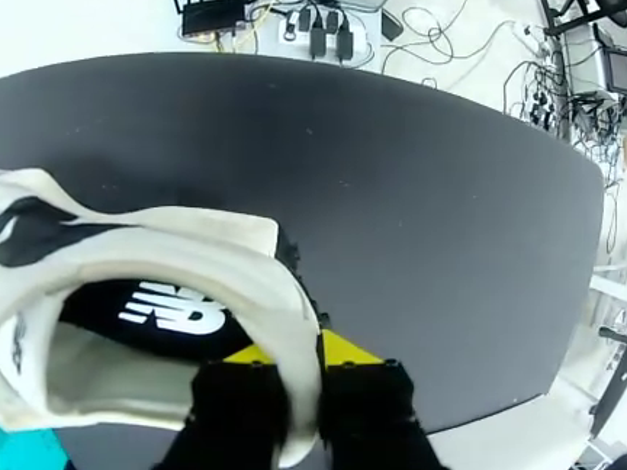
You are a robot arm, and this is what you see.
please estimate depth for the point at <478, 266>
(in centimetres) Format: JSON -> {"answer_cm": 28.5}
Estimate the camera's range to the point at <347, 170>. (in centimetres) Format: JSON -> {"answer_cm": 24.7}
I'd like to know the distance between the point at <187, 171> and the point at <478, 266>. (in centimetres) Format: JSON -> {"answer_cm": 29.1}
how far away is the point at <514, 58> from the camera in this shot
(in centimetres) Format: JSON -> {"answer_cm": 102.3}
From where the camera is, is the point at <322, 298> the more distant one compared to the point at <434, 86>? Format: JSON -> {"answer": false}
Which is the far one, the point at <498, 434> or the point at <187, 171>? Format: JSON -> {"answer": "point at <498, 434>"}
